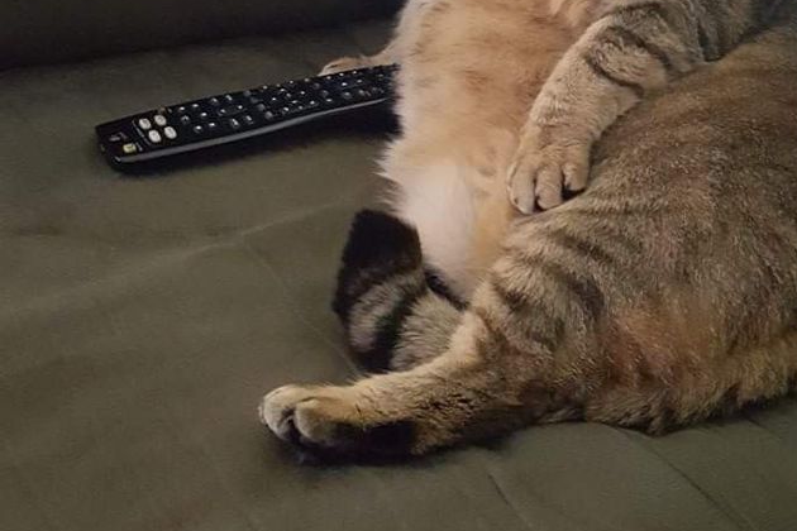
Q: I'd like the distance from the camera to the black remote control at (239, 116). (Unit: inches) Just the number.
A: 37.3
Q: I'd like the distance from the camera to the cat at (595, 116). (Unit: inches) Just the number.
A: 34.5
